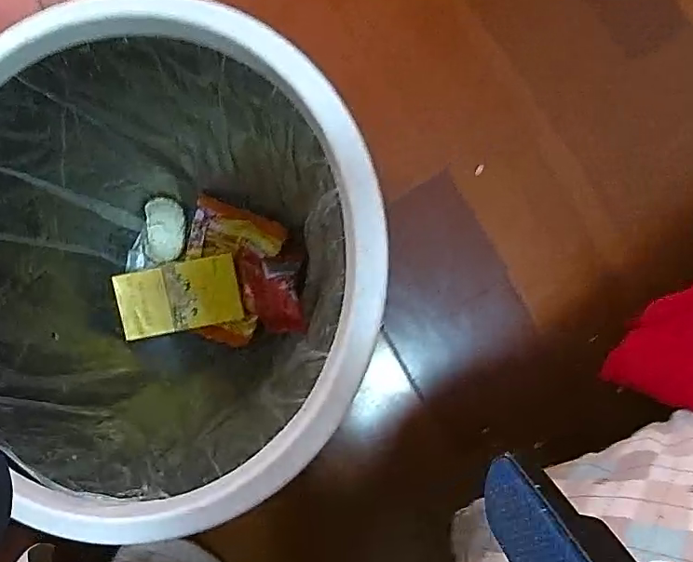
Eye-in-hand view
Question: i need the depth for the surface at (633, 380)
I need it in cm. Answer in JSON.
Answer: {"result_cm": 36.1}

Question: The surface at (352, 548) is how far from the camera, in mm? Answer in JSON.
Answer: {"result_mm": 487}

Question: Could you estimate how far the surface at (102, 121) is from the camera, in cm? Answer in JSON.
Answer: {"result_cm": 31.4}

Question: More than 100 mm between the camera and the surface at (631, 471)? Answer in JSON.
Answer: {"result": true}

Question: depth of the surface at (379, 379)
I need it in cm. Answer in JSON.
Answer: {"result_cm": 49.6}

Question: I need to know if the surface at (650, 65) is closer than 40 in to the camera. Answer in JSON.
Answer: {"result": true}

